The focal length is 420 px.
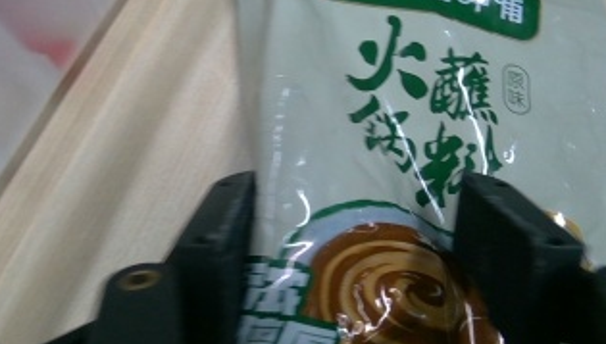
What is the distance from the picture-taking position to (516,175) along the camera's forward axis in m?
0.096

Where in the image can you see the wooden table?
(145, 104)

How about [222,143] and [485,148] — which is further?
[222,143]

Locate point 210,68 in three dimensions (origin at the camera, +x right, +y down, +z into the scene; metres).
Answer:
(-0.028, -0.032, 0.131)

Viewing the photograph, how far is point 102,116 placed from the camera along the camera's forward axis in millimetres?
124

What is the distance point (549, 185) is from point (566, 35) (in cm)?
5.7

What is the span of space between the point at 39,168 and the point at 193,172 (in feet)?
0.138

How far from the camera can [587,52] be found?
131mm

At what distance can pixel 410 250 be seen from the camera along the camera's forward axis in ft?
0.268

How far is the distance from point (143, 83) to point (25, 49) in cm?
3.1

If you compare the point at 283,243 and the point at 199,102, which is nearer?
the point at 283,243

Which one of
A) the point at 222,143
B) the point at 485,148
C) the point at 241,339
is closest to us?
the point at 241,339

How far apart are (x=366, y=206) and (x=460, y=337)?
3.1 cm

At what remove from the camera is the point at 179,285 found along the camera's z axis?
0.223ft

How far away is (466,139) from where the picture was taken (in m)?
0.097

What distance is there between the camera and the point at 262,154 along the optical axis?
0.092 metres

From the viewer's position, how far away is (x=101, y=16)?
129mm

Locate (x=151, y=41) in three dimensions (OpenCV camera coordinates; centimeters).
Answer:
(-4.8, -4.1, 13.4)
